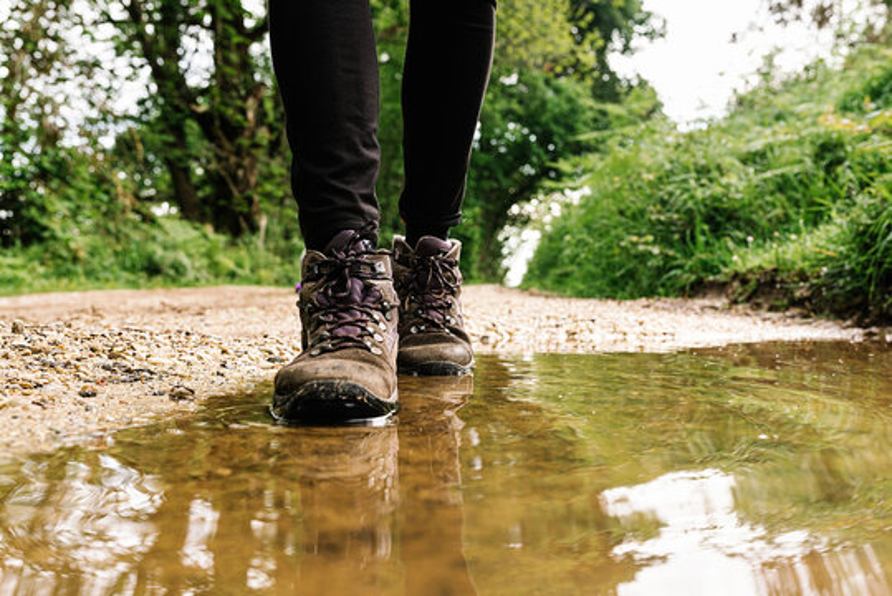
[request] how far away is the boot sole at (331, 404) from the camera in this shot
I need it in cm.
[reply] 74.0 cm
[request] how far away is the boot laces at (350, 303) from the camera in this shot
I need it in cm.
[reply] 84.7 cm
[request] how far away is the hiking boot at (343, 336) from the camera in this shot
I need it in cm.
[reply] 82.0 cm
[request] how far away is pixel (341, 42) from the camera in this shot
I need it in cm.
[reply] 85.1 cm
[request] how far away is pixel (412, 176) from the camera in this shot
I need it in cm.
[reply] 105.2 cm
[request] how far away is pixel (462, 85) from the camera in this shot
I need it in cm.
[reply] 101.8 cm
